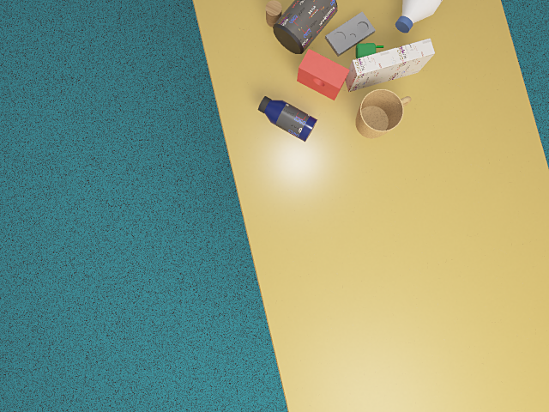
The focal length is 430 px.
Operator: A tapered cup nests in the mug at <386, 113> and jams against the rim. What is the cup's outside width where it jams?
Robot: 7 cm
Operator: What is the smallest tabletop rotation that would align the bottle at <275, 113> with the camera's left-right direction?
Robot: 30 degrees
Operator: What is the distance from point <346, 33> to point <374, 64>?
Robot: 13 cm
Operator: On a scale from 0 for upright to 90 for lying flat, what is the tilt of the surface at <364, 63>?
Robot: 90 degrees
